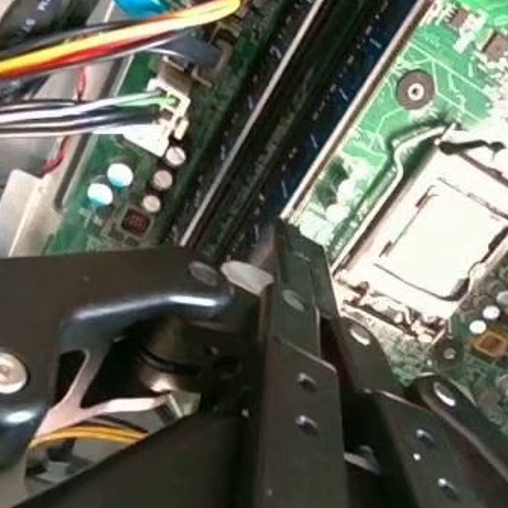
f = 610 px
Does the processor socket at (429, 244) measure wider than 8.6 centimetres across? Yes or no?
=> no
